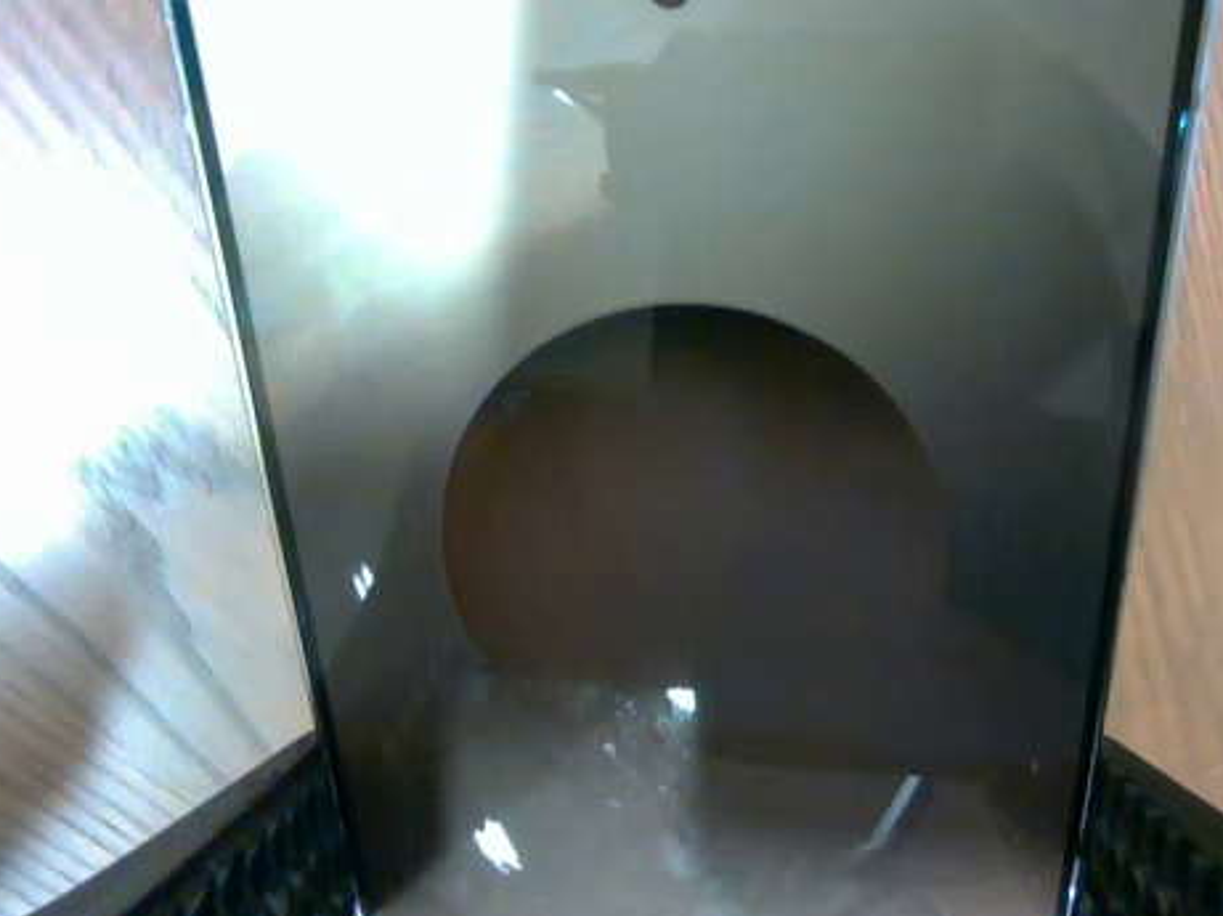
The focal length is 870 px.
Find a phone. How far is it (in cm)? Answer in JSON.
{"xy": [701, 264], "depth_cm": 7.1}
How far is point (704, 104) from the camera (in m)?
0.07
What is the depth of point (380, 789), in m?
0.09
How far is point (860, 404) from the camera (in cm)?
7.4
